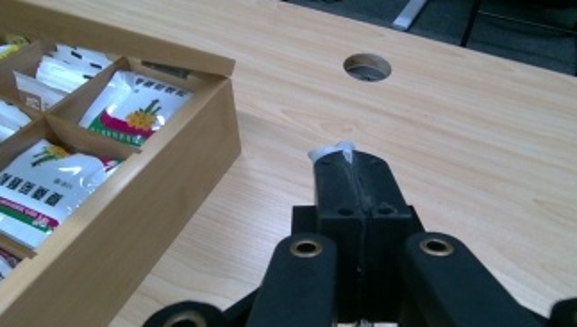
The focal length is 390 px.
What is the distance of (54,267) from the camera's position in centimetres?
17.9

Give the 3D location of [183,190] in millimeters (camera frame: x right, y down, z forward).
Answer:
(-67, 17, 256)

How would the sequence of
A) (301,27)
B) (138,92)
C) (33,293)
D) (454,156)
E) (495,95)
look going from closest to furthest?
(33,293) < (138,92) < (454,156) < (495,95) < (301,27)

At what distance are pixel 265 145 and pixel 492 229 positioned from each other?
0.18 m

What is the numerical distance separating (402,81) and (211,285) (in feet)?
0.86

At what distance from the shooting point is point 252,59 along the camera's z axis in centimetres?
40.1

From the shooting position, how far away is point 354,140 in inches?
12.86

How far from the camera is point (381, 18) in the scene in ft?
5.64

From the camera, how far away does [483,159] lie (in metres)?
0.31

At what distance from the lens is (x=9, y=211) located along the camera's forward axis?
206 mm

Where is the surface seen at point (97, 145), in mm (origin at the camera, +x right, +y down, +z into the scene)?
(-111, -11, 232)

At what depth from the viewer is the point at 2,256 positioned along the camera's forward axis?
19.0 cm

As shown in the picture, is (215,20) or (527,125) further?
(215,20)

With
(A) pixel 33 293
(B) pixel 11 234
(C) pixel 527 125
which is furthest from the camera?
(C) pixel 527 125

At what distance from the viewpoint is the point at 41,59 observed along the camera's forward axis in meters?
0.29

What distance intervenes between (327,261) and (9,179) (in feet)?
0.70

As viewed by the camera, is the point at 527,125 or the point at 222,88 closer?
the point at 222,88

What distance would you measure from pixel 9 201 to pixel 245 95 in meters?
0.20

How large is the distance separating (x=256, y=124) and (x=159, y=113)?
0.11 meters

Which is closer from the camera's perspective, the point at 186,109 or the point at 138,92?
the point at 186,109

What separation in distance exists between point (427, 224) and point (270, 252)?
0.371 ft

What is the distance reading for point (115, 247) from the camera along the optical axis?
0.696 ft

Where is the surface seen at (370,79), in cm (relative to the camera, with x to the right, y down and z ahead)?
(8.3, -8.4, 38.1)
